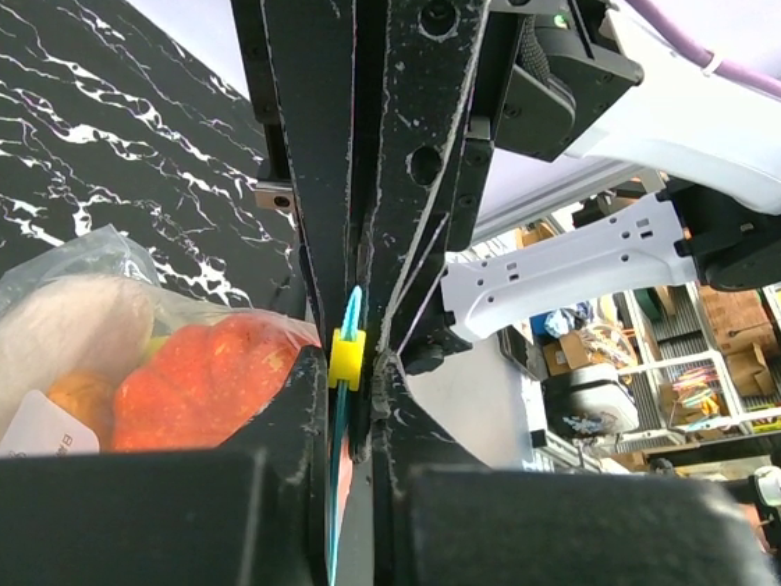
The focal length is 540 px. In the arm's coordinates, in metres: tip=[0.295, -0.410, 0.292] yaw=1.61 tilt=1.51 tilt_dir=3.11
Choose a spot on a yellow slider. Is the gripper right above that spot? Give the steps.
Yellow slider: at (348, 358)
Where the gripper would land: (355, 360)
Offset right in the picture: about -0.010 m
Offset up in the picture: about -0.006 m
Picture right, in the arm's axes = (cos(yaw), sin(yaw)) = (cos(1.61), sin(1.61)) = (-0.039, 0.999)
Picture up, in the arm's axes = (-sin(yaw), cos(yaw)) = (-0.999, -0.039)
Move = offset right * picture right + offset up * picture up = -0.010 * (-0.039, 0.999) + (-0.006) * (-0.999, -0.039) = (0.006, -0.010) m
Goal = tip + move = (0.295, -0.410) + (0.006, -0.010) = (0.301, -0.420) m
Distance to move = sqrt(0.006^2 + (-0.010)^2) = 0.012 m
Lined up (within 0.02 m)? 0.012 < 0.02, so yes
